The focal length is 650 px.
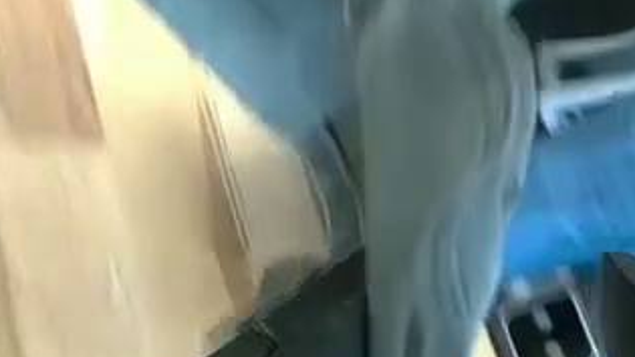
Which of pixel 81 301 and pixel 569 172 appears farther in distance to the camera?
pixel 569 172

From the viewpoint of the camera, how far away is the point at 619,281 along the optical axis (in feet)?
0.288

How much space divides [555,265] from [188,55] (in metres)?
0.675

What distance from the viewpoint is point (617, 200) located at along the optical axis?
733 millimetres

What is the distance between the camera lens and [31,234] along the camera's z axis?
21.6 cm

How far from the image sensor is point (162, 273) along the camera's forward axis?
238 mm

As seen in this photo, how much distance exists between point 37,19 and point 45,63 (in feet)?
0.060

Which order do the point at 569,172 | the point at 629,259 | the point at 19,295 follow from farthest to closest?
the point at 569,172, the point at 19,295, the point at 629,259

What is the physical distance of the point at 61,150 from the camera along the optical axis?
0.769 feet

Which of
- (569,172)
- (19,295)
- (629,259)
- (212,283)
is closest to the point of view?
(629,259)

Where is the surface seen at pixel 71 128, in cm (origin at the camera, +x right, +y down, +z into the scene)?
(-8.1, -1.7, 24.0)

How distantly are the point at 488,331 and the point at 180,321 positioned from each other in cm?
17.6

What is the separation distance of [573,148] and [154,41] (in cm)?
63.4

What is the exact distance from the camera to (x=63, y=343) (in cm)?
20.8

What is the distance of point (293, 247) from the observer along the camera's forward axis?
0.281 meters

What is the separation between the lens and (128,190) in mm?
243

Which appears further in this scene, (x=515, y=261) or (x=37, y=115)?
(x=515, y=261)

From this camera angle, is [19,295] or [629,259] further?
[19,295]

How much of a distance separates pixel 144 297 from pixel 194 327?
2.0 cm

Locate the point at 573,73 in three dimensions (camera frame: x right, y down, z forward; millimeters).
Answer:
(677, -279, 1638)

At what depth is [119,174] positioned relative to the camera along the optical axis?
0.244m

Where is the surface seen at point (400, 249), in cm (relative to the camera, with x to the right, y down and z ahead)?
(1.3, 1.1, 10.0)

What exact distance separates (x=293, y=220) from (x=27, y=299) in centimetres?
11.0
